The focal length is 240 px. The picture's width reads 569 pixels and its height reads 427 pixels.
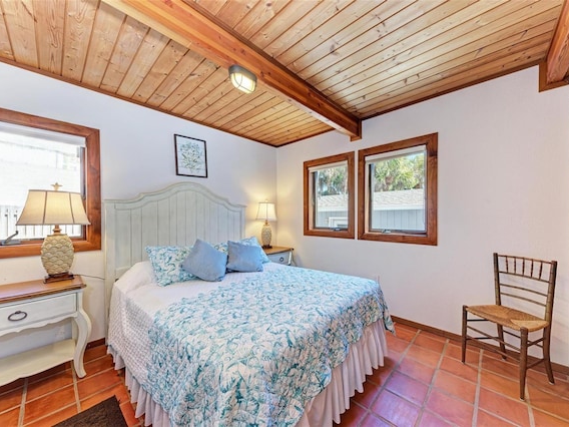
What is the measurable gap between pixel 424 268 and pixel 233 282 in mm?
1969

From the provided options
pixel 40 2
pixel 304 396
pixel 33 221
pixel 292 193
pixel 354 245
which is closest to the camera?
pixel 304 396

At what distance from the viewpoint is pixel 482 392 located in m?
1.67

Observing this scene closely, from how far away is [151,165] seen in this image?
2636mm

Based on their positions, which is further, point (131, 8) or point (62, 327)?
point (62, 327)

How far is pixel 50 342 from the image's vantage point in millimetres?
2036

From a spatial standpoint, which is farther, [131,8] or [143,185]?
[143,185]

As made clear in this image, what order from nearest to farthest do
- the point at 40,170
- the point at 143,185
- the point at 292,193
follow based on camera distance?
the point at 40,170, the point at 143,185, the point at 292,193

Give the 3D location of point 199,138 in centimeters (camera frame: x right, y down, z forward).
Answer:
(-106, -94, 306)

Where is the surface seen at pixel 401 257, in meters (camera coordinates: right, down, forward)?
(1.32, 0.49, 2.71)

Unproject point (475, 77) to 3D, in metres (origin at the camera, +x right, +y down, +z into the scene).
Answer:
(1.71, -1.21, 2.13)

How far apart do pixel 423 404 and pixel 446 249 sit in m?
1.41

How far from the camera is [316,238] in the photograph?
11.6 ft

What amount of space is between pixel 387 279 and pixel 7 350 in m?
3.45

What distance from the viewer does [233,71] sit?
1.64 metres

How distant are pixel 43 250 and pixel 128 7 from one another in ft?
5.85

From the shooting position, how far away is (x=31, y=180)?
2.04m

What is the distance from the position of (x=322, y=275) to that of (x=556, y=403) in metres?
1.72

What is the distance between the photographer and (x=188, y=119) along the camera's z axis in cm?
295

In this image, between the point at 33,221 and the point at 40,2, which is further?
the point at 33,221

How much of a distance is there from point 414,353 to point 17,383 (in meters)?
3.16

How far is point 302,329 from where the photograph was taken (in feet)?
4.21

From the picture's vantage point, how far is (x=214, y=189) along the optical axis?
10.6ft
